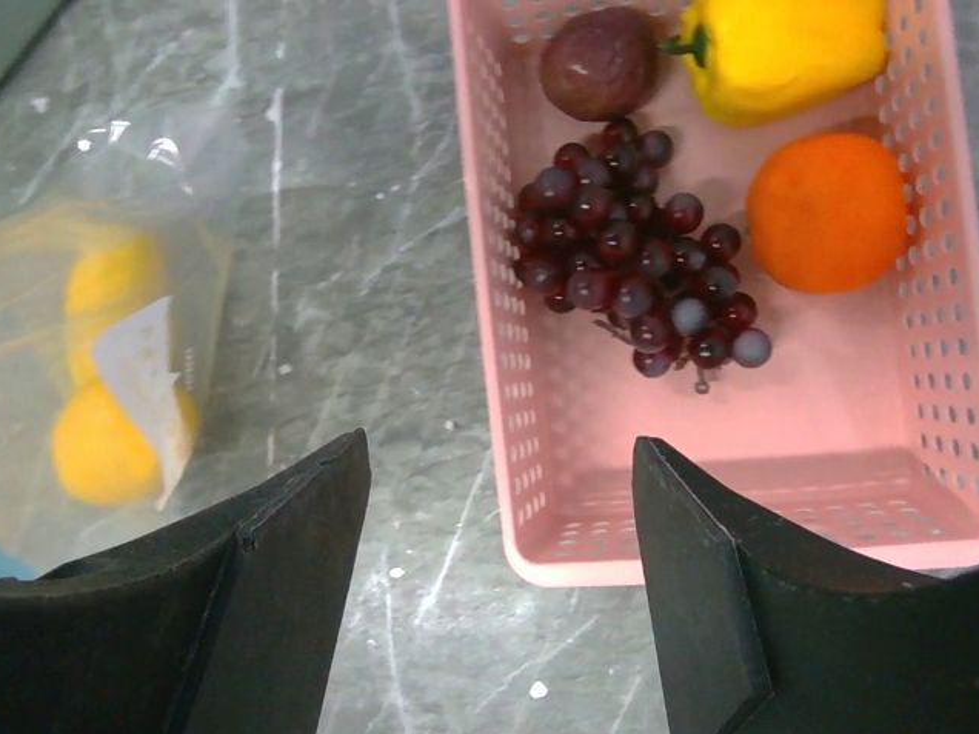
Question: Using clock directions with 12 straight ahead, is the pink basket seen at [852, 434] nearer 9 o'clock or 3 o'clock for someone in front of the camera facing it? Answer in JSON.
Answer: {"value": "9 o'clock"}

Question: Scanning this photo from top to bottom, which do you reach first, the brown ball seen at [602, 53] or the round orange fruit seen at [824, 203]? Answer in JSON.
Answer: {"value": "the brown ball"}

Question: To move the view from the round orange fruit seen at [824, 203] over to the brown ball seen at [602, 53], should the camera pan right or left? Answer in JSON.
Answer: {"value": "left"}

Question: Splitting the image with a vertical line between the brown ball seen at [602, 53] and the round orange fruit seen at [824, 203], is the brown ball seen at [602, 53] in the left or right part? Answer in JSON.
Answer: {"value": "left"}

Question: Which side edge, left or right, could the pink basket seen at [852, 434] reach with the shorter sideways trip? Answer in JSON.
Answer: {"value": "right"}

